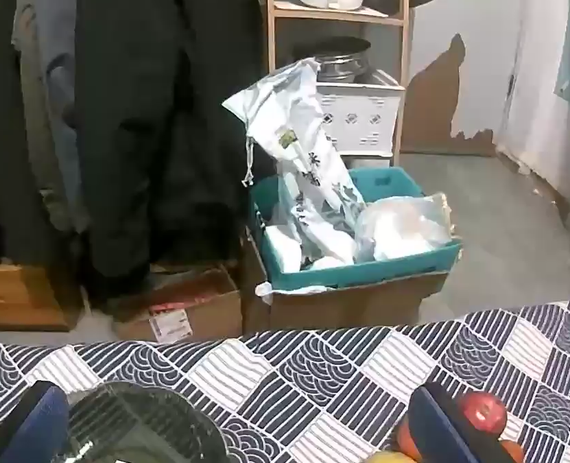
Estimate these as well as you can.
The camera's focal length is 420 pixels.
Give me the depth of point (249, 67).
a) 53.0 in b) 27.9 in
b)
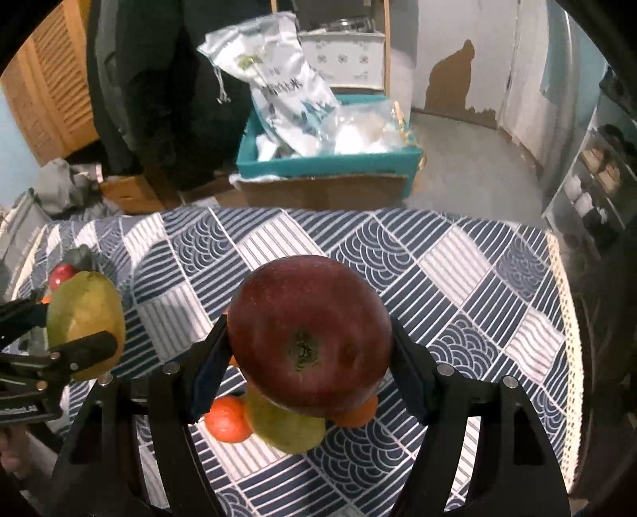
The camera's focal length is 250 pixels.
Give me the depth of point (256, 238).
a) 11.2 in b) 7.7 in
a)
